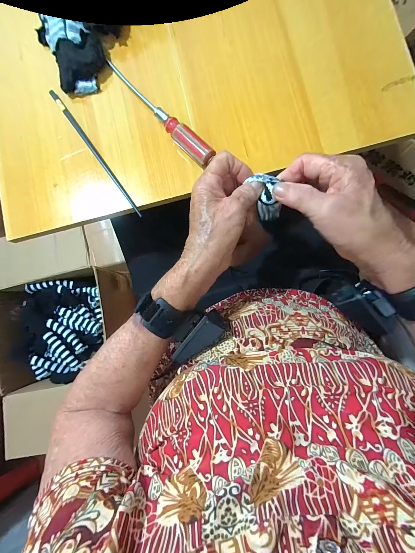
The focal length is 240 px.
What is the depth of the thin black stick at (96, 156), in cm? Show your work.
Edges: (50, 90), (141, 216)
Physical size parallel to the image plane ≈ 22.3 cm
Apparent size = √((141 - 50)² + (216 - 90)²) = 155 px
Distance = focal length × physical size / apparent size = 240 × 22.3 / 155 = 34.5 cm
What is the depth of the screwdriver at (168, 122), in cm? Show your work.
Edges: (107, 63), (211, 160)
Physical size parallel to the image plane ≈ 19.3 cm
Apparent size = √((211 - 107)² + (160 - 63)²) = 142 px
Distance = focal length × physical size / apparent size = 240 × 19.3 / 142 = 32.6 cm
